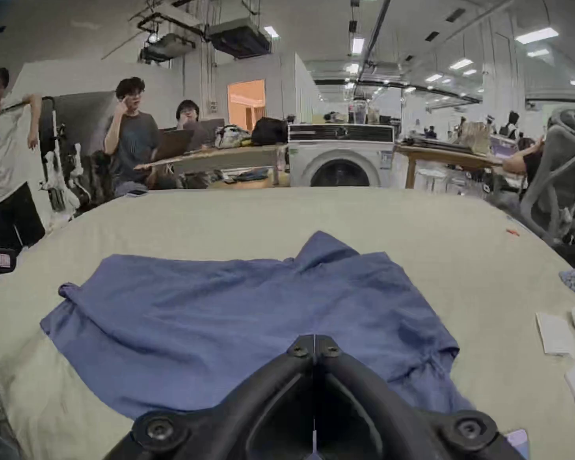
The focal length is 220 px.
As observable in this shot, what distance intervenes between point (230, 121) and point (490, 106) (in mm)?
7171

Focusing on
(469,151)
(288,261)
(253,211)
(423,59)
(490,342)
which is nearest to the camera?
(490,342)

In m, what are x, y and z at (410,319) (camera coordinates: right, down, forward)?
(0.149, 0.110, 0.232)

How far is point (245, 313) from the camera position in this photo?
0.936 ft

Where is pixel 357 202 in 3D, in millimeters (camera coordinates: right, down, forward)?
(237, -95, 731)

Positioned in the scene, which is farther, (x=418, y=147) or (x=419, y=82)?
(x=419, y=82)

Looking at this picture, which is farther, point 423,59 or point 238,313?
point 423,59

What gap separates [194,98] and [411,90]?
22.494ft

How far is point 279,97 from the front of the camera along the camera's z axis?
211.96 inches

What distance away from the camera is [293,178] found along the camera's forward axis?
1286mm

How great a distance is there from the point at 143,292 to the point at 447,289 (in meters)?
0.51

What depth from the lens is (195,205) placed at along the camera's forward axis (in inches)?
32.75

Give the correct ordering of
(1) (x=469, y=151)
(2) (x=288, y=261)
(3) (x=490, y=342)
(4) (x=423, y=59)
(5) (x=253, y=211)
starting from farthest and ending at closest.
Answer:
1. (4) (x=423, y=59)
2. (1) (x=469, y=151)
3. (5) (x=253, y=211)
4. (2) (x=288, y=261)
5. (3) (x=490, y=342)

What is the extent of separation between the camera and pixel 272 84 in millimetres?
5249

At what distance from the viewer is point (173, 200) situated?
3.076ft

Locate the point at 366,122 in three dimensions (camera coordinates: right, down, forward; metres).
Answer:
(0.443, -0.632, 1.154)

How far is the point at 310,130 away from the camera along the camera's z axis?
115.2cm

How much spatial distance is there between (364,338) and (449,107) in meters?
8.91

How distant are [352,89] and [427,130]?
300.5 cm

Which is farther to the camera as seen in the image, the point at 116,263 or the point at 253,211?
the point at 253,211

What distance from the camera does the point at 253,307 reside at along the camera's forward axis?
0.29m

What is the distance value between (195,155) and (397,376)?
1359 mm

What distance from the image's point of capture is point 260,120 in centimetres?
126.1
